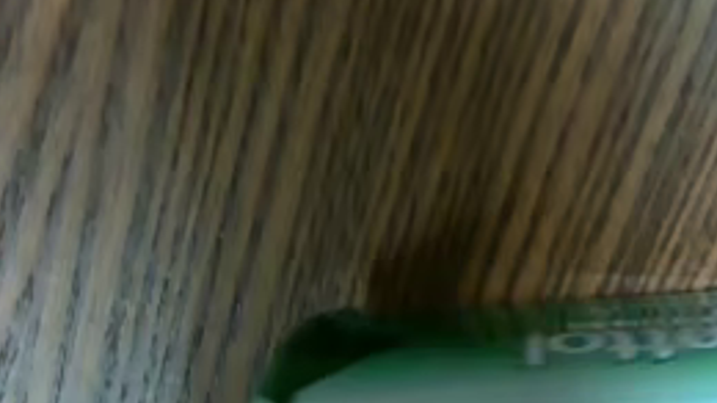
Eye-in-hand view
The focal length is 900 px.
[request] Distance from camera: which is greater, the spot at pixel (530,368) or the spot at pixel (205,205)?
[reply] the spot at pixel (205,205)
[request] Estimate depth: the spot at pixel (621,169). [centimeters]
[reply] about 8.0 centimetres
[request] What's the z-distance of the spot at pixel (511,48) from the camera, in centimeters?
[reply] about 7.9 centimetres
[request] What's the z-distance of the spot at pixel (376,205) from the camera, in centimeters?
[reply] about 8.4 centimetres
